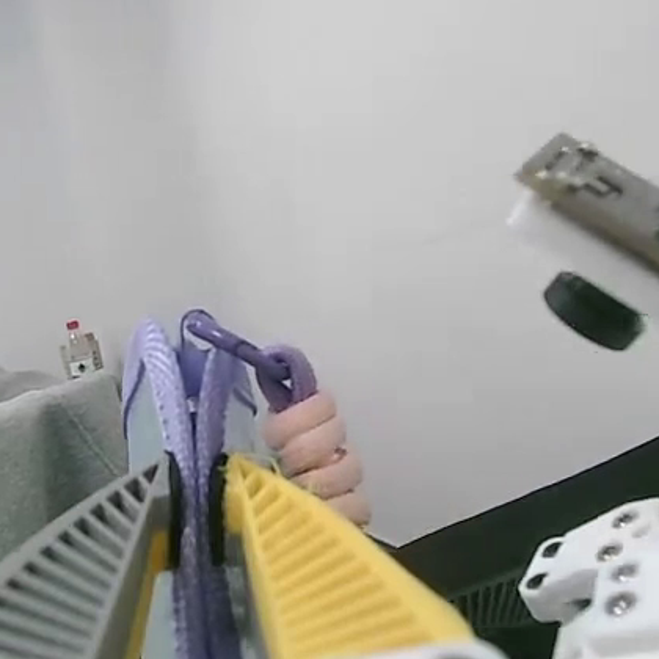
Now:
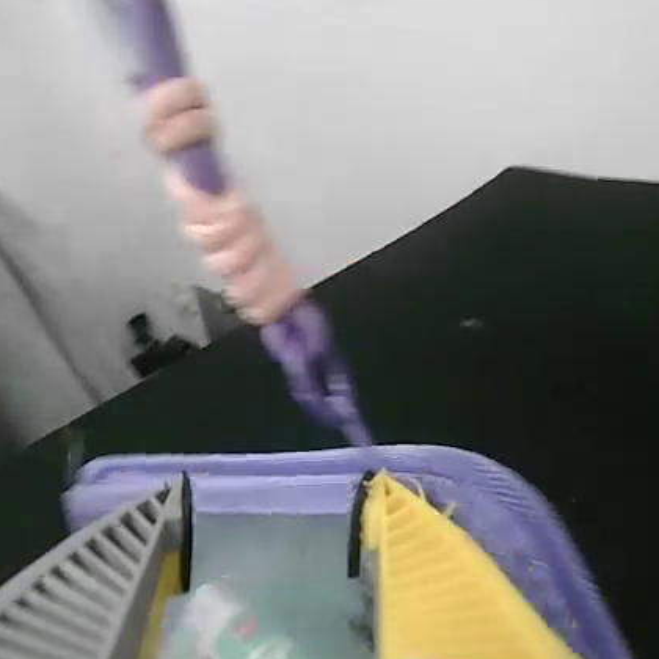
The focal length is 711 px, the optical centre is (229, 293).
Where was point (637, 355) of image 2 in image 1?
out of view
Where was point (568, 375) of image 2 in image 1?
out of view
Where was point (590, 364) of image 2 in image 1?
out of view
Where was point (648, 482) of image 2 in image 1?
out of view
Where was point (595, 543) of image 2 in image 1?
out of view
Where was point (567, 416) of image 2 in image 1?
out of view
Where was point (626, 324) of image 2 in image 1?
out of view
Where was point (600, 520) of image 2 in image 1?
out of view
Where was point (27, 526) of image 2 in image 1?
out of view
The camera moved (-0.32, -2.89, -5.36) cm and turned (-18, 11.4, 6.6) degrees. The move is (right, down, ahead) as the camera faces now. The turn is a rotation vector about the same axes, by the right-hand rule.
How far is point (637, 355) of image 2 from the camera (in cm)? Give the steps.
In image 1: out of view, so can't triangulate
Depth: about 43.2 cm
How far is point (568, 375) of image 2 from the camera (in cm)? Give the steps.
In image 1: out of view, so can't triangulate
Depth: about 43.4 cm
